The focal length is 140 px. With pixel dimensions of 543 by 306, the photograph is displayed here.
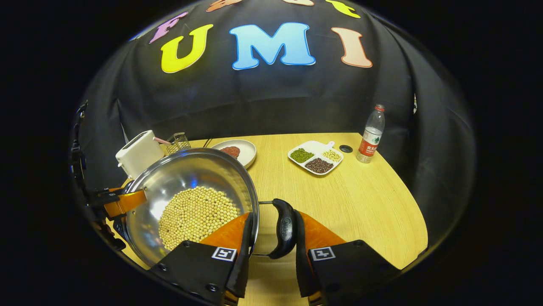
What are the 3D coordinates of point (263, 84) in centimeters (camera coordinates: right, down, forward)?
(-3.9, -35.7, 52.6)

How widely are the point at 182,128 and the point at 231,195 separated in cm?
68.0

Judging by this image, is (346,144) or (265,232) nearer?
(265,232)

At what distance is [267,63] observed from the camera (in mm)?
458

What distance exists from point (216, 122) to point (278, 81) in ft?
1.25

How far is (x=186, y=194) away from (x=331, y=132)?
68.4 centimetres

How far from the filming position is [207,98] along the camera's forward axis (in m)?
0.56

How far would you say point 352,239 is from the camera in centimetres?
20.5

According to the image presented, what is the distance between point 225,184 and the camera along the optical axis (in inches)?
8.68

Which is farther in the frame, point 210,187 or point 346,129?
point 346,129

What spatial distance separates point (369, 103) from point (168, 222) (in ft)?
2.95

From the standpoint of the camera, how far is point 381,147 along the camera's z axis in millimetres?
625

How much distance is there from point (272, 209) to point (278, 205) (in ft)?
0.61

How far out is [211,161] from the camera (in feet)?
0.74

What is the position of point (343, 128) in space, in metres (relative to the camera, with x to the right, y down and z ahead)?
(0.373, -0.166, 0.629)

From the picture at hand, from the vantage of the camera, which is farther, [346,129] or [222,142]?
[346,129]

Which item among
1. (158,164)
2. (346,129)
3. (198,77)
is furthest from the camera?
(346,129)

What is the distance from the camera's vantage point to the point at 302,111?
0.59 meters

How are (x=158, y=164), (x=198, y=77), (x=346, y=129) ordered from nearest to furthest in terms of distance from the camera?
(x=158, y=164)
(x=198, y=77)
(x=346, y=129)

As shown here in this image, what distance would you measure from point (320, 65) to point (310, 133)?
0.38 meters

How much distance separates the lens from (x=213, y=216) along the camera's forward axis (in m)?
0.18

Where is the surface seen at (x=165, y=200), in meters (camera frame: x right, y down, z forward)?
(-0.221, 0.104, 0.203)

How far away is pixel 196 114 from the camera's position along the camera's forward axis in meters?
0.62
